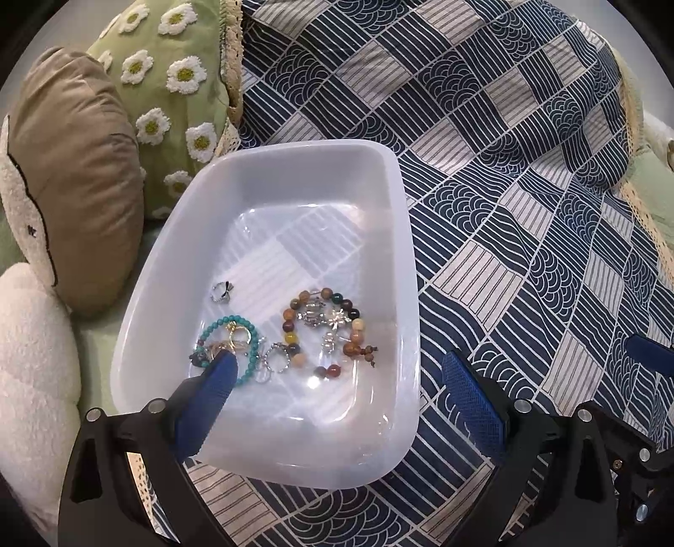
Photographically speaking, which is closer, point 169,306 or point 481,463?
point 481,463

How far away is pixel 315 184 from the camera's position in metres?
0.272

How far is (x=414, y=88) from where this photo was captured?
0.855 feet

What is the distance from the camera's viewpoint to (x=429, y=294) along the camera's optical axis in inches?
8.54

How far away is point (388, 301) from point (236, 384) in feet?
0.455

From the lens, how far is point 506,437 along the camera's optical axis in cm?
5.4

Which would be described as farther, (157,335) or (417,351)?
(157,335)

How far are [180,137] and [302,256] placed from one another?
0.198 metres

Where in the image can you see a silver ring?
(220,292)

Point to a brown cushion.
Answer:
[80, 177]

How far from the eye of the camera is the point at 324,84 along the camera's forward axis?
0.263 metres

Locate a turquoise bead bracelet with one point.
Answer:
[249,326]

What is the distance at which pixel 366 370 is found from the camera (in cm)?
18.9

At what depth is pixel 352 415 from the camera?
17.3 centimetres

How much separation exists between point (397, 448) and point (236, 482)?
139mm

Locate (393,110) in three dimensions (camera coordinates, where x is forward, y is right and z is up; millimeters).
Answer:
(286, 75, 226)

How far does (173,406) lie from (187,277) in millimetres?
180

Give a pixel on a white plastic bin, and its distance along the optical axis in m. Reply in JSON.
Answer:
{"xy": [379, 177], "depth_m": 0.223}

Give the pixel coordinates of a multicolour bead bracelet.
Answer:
[349,312]

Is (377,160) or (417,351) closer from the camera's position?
(417,351)

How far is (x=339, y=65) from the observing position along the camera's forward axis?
243mm

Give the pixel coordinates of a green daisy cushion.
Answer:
(168, 84)

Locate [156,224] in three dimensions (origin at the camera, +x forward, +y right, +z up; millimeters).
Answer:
(306, -263, 81)
